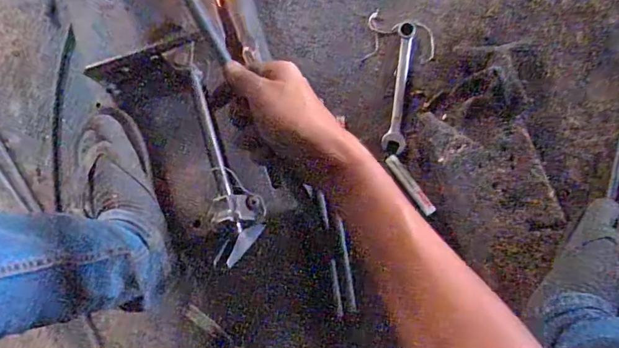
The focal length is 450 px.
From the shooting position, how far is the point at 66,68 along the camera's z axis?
2.416ft

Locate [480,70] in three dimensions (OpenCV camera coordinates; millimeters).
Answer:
(240, -146, 630)

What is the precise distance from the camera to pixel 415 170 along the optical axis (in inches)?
24.77

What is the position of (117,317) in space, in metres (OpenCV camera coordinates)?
(-0.291, 0.219, 0.680)

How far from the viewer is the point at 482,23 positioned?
68.3cm

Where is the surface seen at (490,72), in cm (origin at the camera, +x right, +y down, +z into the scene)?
(25.0, -14.1, 62.1)

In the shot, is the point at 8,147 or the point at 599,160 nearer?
the point at 599,160

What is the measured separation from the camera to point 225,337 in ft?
2.156

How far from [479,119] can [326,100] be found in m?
0.222

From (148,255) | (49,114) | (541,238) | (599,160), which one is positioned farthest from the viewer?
(49,114)

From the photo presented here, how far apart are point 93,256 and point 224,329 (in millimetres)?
282

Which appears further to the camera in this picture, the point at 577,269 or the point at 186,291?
the point at 186,291

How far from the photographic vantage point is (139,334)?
0.671 m

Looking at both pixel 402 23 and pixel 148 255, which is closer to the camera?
pixel 148 255

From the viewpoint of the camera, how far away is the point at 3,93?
0.759 meters

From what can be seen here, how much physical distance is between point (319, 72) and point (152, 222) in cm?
33.3

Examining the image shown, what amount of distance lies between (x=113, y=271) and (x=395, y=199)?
316 millimetres

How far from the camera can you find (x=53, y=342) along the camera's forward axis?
0.688 m

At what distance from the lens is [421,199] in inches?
24.60

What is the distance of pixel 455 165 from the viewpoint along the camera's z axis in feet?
1.994

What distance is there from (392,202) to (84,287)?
320 millimetres

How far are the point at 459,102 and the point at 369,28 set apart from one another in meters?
0.181

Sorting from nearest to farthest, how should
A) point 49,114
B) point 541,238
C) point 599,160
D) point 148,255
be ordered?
point 148,255
point 541,238
point 599,160
point 49,114
